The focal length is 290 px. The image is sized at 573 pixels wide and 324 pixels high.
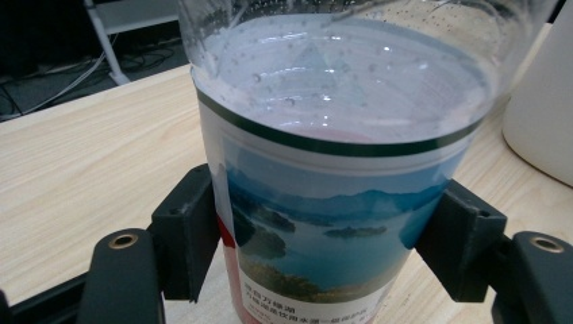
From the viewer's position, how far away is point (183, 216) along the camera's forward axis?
67mm

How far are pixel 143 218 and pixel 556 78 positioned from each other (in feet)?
0.935

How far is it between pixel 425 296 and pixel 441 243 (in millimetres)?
90

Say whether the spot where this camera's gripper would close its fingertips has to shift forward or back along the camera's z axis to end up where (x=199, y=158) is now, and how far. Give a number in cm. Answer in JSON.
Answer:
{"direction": "forward", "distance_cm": 11.1}

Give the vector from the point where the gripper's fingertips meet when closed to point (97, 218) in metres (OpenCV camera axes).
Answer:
(-0.129, 0.028, 0.070)

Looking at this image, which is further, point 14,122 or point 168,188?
point 14,122

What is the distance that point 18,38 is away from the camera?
1.623 m

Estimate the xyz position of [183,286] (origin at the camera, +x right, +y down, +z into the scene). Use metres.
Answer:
(-0.025, 0.030, 0.070)

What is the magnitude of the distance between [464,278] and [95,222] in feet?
0.645

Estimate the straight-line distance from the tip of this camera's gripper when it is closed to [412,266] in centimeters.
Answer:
9.2

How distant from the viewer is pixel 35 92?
5.325 feet

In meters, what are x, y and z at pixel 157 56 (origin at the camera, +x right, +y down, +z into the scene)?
(-0.854, -0.703, 1.928)

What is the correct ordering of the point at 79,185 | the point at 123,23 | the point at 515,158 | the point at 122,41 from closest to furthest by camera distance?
the point at 79,185 → the point at 515,158 → the point at 123,23 → the point at 122,41

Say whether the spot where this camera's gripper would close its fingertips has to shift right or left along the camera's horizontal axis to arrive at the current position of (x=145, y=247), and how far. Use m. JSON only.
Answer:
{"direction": "left", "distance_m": 0.040}

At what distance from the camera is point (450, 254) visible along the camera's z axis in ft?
0.247

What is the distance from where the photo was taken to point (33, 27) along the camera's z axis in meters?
1.627

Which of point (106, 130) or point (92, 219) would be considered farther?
point (106, 130)

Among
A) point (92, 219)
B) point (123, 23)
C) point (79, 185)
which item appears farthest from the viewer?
point (123, 23)

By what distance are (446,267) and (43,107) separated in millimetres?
1973

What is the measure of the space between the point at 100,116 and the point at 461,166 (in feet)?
1.008

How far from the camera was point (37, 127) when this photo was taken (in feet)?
0.827

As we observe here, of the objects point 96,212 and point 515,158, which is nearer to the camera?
point 96,212

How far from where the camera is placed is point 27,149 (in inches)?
9.08

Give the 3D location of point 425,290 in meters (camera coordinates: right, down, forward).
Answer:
(0.072, 0.067, 0.152)

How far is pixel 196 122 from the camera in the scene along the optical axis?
10.22 inches

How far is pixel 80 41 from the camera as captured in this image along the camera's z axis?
69.06 inches
